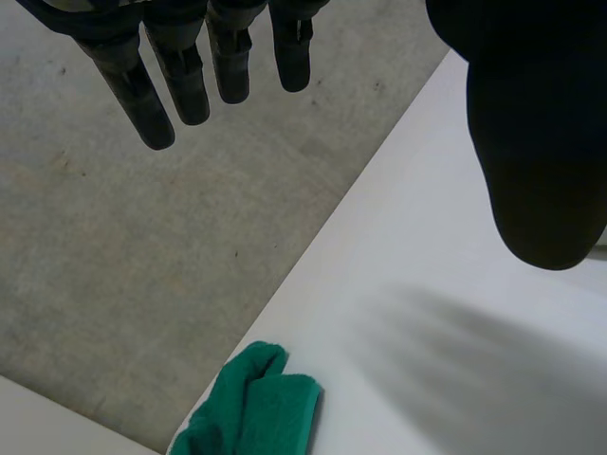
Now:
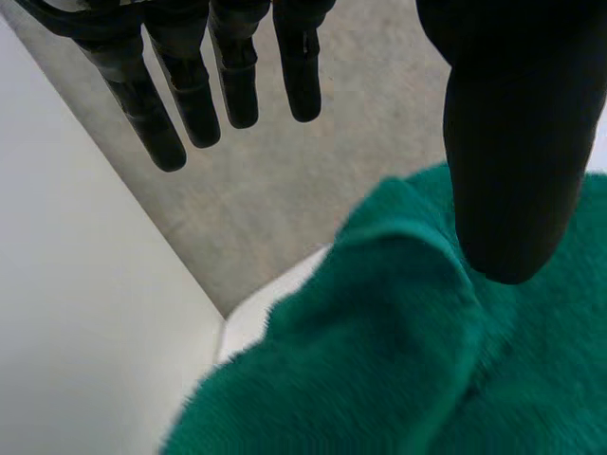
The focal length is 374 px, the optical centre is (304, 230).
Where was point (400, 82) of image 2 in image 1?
[230, 231]
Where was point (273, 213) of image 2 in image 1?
[172, 362]
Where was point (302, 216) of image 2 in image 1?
[194, 354]
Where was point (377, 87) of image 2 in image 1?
[214, 241]
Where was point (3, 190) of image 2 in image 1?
out of view
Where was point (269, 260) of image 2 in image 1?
[183, 395]
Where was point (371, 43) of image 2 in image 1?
[196, 213]
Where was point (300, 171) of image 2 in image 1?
[179, 323]
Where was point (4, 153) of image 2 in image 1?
out of view
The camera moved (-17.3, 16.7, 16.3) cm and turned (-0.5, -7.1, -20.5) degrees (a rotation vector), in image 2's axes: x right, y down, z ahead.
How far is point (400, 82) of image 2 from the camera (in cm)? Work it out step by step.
In image 1: (230, 231)
Lens distortion: small
With the camera's turn undone = (230, 231) rotated by (0.5, 7.1, 20.5) degrees = (281, 210)
Shift in y = 210 - 82 = 128 px
Pixels from centre = 210 - 230 = -20 px
Depth = (focal length * move down - pixels from centre * move ahead) / shift = (374 * 16.7 - (-20) * 16.3) / 128 = (6245.8 - (-326)) / 128 = 6571.8 / 128 = 51.3 cm
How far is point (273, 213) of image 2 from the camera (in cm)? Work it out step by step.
In image 1: (172, 362)
Lens distortion: small
With the camera's turn undone = (172, 362) rotated by (0.5, 7.1, 20.5) degrees = (186, 309)
Shift in y = 309 - 213 = 96 px
Pixels from centre = 309 - 230 = 79 px
Depth = (focal length * move down - pixels from centre * move ahead) / shift = (374 * 16.7 - 79 * 16.3) / 96 = (6245.8 - 1287.7) / 96 = 4958.1 / 96 = 51.6 cm
